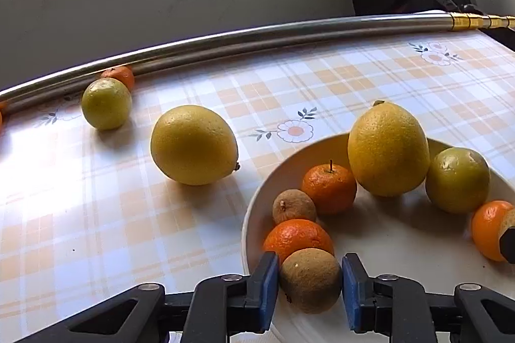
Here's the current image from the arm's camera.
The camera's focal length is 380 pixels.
Does the lemon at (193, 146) have a width below 0.1 m?
A: Yes
B: No
A
In the wrist camera image, which vertical direction is the orange at (487, 221) from the lemon? Choose down or up.
A: up
B: down
B
Taking the brown round fruit at (310, 280) as the fixed target, in which direction, right or left, must the lemon travel within the frame?
A: right
B: left
A
Getting the lemon to the orange at (487, 221) means moving it which way on screen, right or left?
A: right
B: left
A
vertically in the picture, does the brown round fruit at (310, 280) go down or up to reach the lemon?
A: up
B: down
A
